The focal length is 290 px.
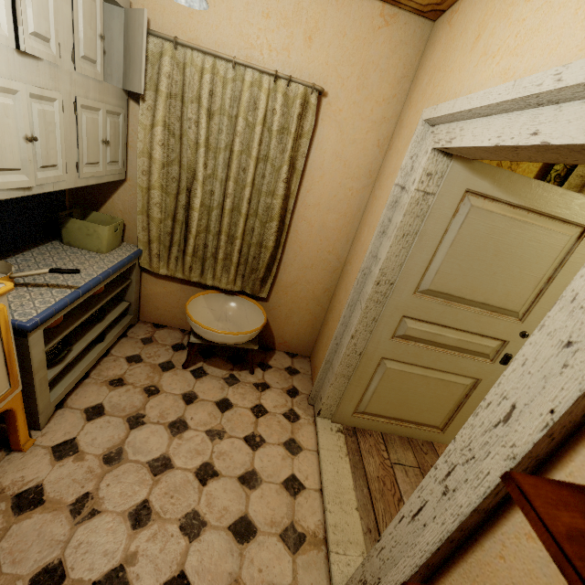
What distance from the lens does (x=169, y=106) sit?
2100 millimetres

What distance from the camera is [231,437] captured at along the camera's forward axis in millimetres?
2105

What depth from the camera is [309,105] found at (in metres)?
2.10

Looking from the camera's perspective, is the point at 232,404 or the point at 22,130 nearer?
the point at 22,130

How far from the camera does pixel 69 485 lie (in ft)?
5.23

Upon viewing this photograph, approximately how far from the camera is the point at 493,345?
2107mm

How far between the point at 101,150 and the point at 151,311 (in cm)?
151

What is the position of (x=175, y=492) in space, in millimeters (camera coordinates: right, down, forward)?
(-679, 1163, 1703)

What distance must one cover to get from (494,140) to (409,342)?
1.37m

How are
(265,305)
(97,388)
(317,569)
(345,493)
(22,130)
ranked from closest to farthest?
(22,130) < (317,569) < (345,493) < (97,388) < (265,305)

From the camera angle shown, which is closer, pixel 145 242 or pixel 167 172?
pixel 167 172

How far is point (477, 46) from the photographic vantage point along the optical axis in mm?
1386

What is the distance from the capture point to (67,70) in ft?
5.04

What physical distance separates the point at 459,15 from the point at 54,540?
3437mm

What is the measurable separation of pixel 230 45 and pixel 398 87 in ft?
4.04

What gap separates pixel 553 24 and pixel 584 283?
0.93 m

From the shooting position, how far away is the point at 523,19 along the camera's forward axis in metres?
1.12

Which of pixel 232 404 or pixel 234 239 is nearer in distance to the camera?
pixel 232 404

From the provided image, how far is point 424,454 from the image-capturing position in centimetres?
244

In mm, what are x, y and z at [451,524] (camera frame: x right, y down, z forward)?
(444, 649, 819)

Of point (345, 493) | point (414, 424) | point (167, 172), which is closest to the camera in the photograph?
point (345, 493)

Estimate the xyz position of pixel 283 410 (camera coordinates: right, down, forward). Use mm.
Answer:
(-73, 990, 2445)

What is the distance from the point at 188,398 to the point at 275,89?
2378 millimetres
